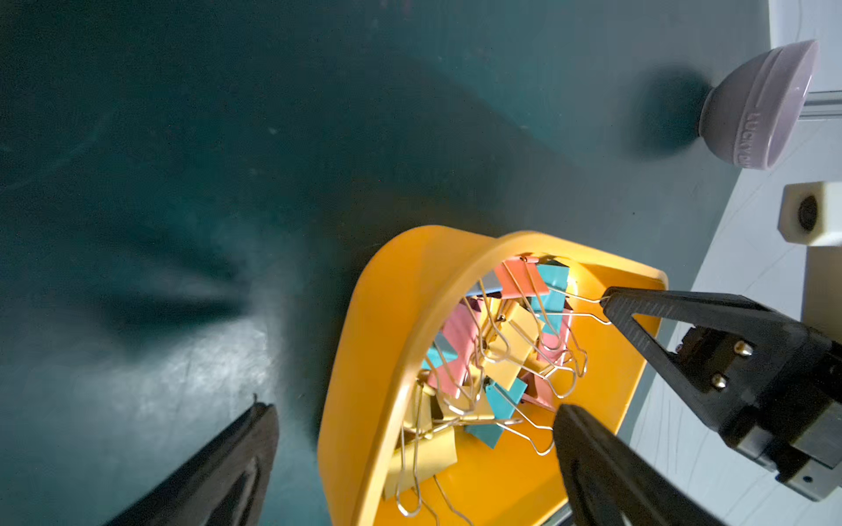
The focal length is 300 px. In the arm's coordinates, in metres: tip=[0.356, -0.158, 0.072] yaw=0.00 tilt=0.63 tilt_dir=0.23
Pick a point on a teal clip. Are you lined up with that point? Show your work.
Teal clip: pixel (554, 279)
Spot straight below the gripper: (345, 332)
Gap right in the image ≈ 0.136 m
Gap up in the image ≈ 0.001 m
Image right, in the arm's axes = (cos(yaw), sin(yaw)) = (cos(0.00), sin(0.00)) = (1.000, 0.000)
Image up, in the arm's axes = (-sin(yaw), cos(yaw)) = (0.000, 1.000)
Move = gap right · image right + gap up · image up = 0.136 · (1.000, 0.000) + 0.001 · (0.000, 1.000) = (0.136, 0.001) m
Target = tip + move = (0.356, -0.158) + (0.136, 0.001) = (0.492, -0.157) m
Distance to move = √(0.136² + 0.001²) = 0.136 m
Lined up (within 0.02 m)? 0.136 ≥ 0.02, so no
